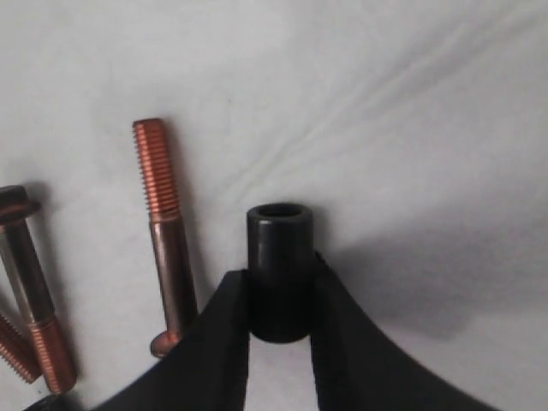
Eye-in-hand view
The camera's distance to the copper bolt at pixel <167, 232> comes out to 12 cm.
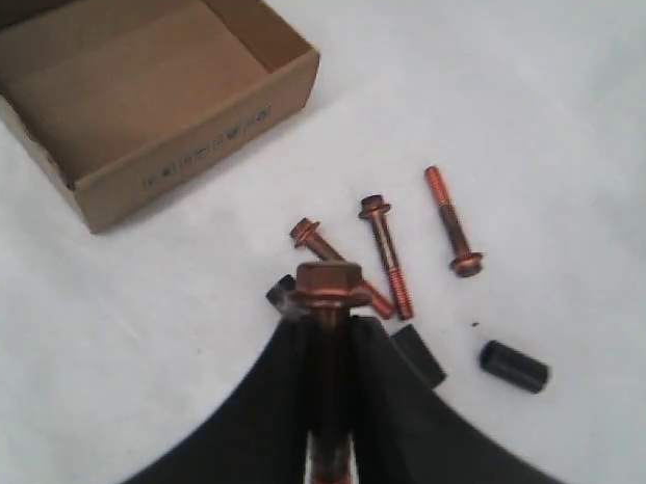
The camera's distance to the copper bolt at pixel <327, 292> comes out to 10 cm.
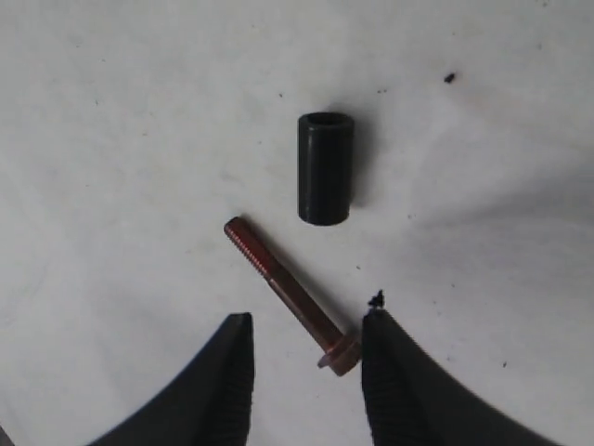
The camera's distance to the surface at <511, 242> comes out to 14 cm.
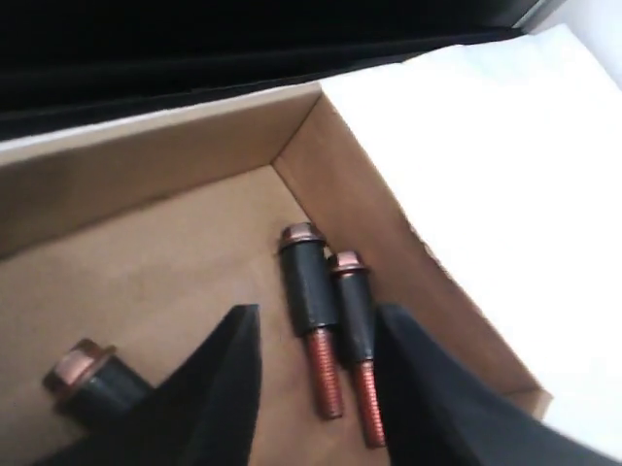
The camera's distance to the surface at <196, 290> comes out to 17 cm.
